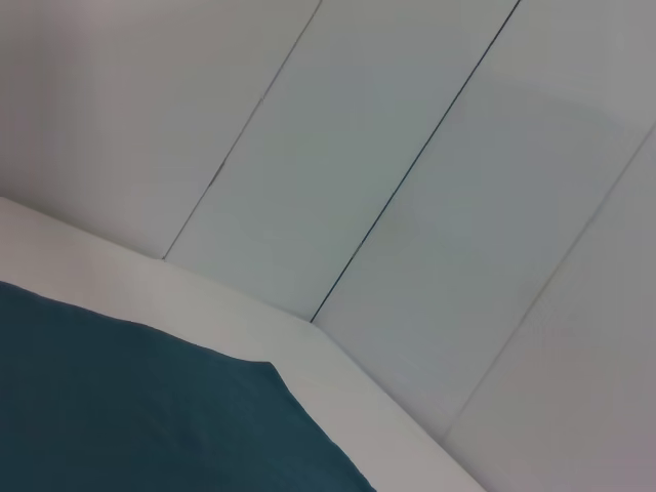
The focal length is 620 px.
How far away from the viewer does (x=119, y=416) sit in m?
0.50

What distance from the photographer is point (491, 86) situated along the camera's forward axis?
3.867 feet

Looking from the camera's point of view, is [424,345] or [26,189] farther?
[424,345]

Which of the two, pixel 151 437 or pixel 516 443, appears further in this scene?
pixel 516 443

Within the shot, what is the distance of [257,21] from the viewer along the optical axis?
36.94 inches

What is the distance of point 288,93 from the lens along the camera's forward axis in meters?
1.02

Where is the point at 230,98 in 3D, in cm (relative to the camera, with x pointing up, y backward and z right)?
(23.5, -96.8, -14.1)

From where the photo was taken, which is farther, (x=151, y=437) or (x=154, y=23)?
(x=154, y=23)

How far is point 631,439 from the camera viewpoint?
2.776 ft

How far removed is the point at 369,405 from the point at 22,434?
63.9cm

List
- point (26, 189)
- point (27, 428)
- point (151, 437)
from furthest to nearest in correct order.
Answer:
point (26, 189) > point (151, 437) > point (27, 428)

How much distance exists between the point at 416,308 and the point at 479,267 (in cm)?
13.8

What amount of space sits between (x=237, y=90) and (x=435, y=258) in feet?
1.52

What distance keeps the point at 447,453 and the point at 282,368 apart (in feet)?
1.04

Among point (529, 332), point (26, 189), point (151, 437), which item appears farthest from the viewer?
point (529, 332)

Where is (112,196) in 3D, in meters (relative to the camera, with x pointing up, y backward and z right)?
(0.080, -0.928, -0.309)

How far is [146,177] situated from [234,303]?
252mm

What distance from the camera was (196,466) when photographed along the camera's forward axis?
0.50 metres

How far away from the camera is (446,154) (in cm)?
120.2

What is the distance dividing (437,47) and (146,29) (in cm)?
54.1

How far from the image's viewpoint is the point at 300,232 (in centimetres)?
116.4

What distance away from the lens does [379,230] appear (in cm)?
125.2

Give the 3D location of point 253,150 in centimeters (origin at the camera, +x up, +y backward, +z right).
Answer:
(16.6, -103.0, -11.2)
